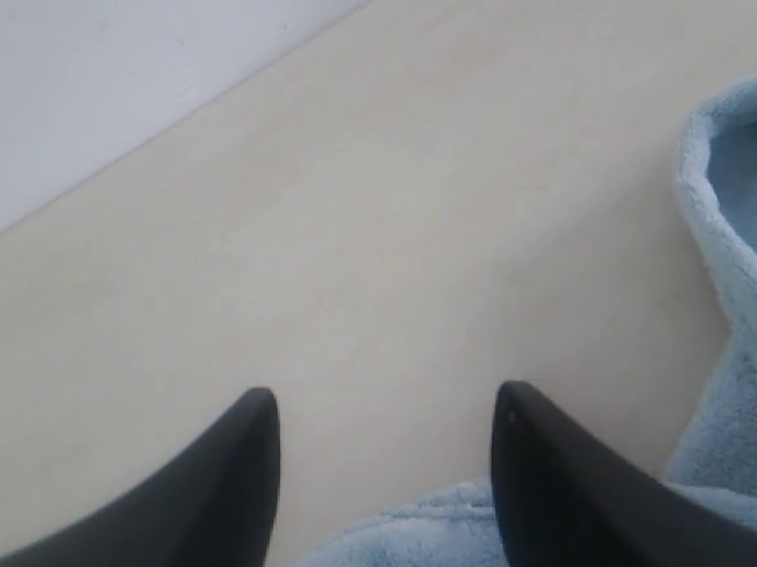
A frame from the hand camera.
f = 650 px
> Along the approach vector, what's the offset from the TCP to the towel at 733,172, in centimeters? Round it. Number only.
16
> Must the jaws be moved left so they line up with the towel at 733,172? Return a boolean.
False
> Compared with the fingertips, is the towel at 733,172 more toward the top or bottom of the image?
Top
